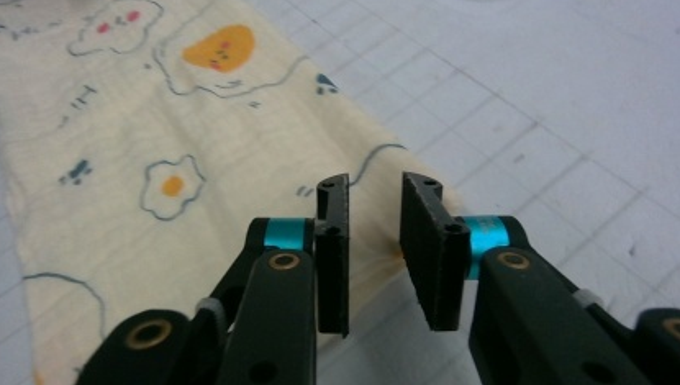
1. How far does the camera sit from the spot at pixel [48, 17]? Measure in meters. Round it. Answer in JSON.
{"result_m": 0.24}
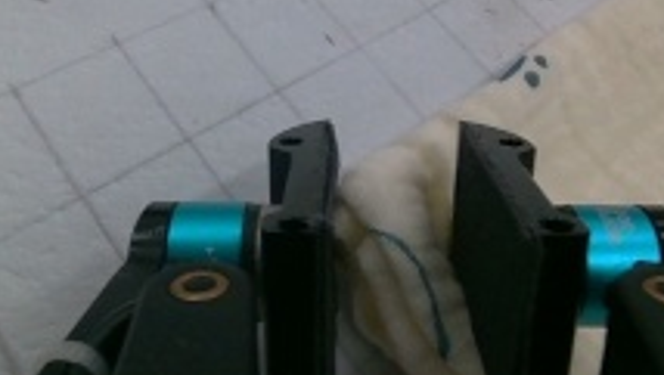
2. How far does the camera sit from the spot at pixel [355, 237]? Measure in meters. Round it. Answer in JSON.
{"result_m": 0.10}
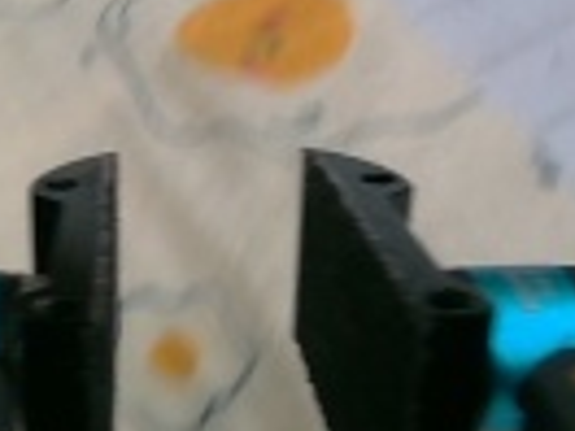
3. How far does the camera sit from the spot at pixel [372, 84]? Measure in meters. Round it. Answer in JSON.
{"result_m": 0.20}
